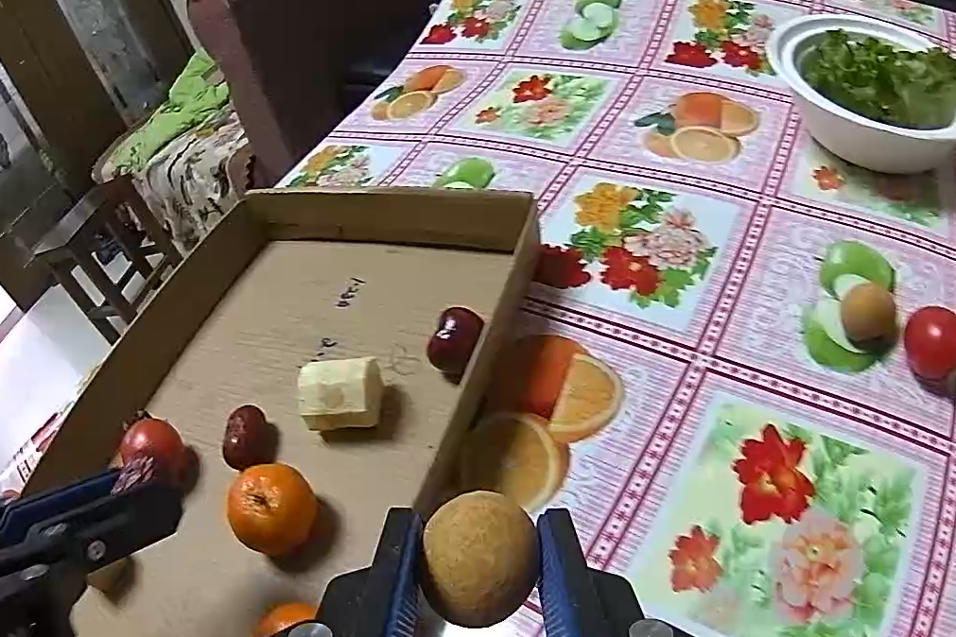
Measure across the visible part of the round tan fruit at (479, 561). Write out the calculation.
Actual size ≈ 2.7 cm
Endpoints: (479, 490), (479, 627)
Apparent size = 627 − 490 = 137 px
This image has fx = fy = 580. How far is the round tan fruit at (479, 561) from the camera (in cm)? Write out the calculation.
Depth = focal length × actual size / apparent size = 580 × 2.7 / 137 = 11.4 cm
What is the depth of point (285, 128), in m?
1.28
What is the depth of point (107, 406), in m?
0.28
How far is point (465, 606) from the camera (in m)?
0.10
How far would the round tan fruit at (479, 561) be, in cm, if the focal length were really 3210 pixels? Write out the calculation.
Depth = focal length × actual size / apparent size = 3210 × 2.7 / 137 = 63.3 cm
